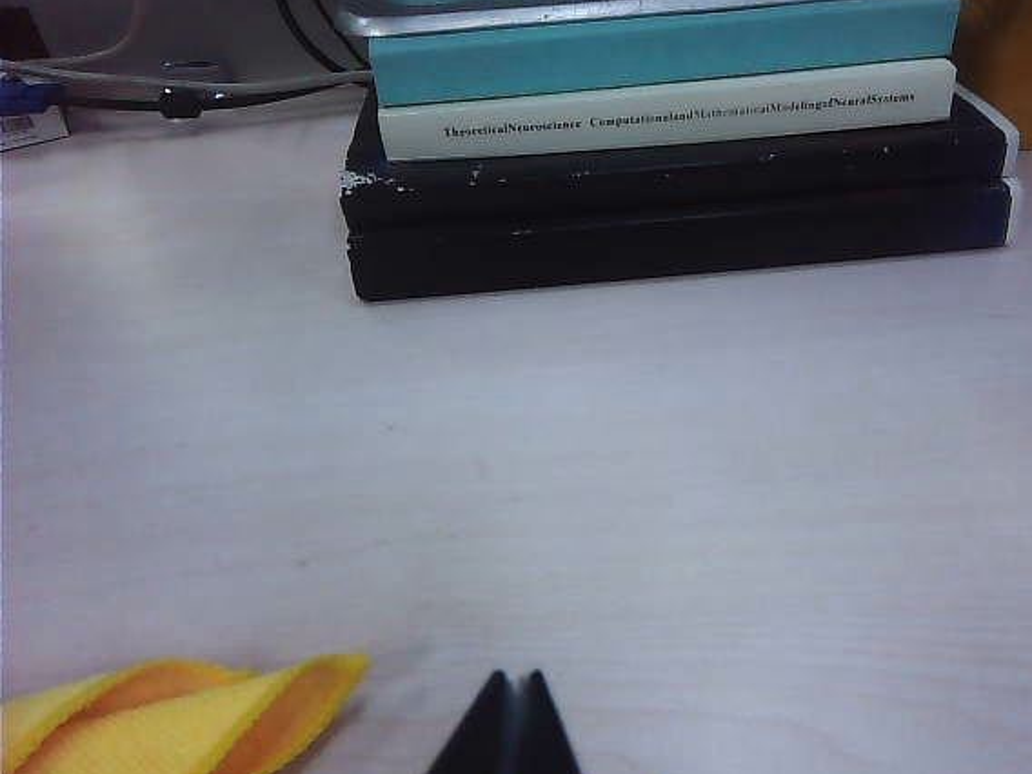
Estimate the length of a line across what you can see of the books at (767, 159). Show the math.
Real span ≈ 29.1 cm
Edge pixels: (345, 163), (1014, 157)
Span in pixels = √((1014 − 345)² + (163 − 157)²) = 669 px
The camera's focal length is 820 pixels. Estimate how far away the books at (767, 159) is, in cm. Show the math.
Depth = focal length × real span ÷ span in pixels = 820 × 29.1 ÷ 669 = 35.7 cm
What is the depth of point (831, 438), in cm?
28.2
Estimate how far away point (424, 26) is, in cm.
34.2
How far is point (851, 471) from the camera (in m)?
0.27
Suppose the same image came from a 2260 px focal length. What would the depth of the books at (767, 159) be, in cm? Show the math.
Depth = focal length × real span ÷ span in pixels = 2260 × 29.1 ÷ 669 = 98.3 cm
